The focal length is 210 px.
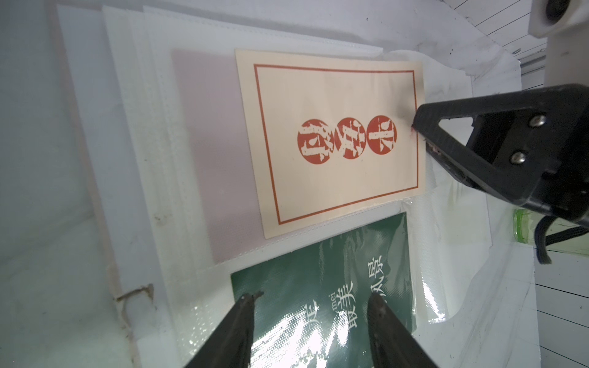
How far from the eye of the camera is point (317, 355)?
139mm

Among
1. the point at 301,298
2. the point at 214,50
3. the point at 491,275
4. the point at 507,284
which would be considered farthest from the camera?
the point at 507,284

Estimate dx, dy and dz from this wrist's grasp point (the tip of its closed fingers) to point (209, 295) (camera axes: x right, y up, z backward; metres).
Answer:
(-0.050, -0.004, -0.013)

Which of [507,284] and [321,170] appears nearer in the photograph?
[321,170]

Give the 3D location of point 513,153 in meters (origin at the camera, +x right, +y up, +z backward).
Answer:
(0.132, 0.019, -0.130)

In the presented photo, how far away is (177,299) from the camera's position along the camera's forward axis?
0.333 feet

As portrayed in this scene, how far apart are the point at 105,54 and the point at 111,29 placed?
1.1 centimetres

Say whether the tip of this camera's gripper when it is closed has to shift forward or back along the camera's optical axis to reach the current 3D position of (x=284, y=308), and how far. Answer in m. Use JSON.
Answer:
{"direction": "forward", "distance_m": 0.032}

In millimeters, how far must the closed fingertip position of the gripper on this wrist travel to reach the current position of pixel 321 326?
62

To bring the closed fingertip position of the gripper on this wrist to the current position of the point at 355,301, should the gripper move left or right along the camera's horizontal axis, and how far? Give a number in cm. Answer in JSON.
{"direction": "right", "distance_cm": 3.9}

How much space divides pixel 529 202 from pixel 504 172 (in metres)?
0.020

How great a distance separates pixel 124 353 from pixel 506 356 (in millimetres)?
524

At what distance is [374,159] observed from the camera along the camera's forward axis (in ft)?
0.536

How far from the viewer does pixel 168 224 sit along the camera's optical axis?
100 mm

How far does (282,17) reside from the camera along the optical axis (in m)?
0.137

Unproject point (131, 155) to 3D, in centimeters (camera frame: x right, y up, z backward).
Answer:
(-7.8, 1.2, -9.3)

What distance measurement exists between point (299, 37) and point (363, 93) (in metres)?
0.059

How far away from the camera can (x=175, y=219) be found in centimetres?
10.1

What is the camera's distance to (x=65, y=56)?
0.084 metres

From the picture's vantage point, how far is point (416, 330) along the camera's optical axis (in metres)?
0.210

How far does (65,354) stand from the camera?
0.270 ft

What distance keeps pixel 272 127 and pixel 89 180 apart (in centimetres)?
8.8

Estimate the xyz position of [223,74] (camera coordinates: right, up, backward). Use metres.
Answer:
(-0.044, 0.057, -0.114)

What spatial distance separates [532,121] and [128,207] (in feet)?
0.732

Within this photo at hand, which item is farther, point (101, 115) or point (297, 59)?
point (297, 59)

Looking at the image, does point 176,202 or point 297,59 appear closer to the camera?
point 176,202

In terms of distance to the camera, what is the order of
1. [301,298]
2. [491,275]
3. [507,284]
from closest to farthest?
1. [301,298]
2. [491,275]
3. [507,284]
